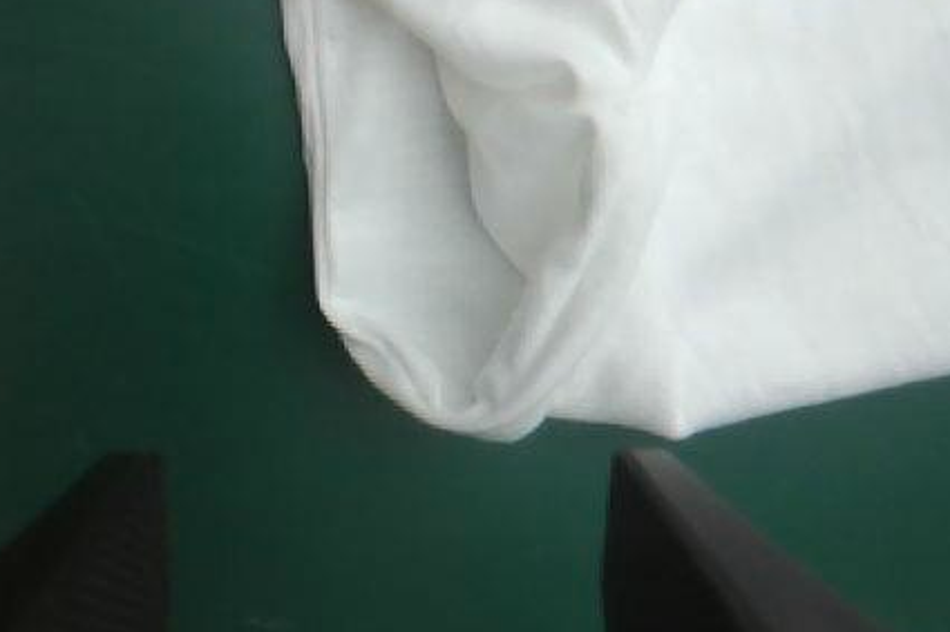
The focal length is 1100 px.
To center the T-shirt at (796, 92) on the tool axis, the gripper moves 7.9 cm right and 2.2 cm up.
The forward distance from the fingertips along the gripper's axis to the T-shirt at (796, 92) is 11.0 cm.
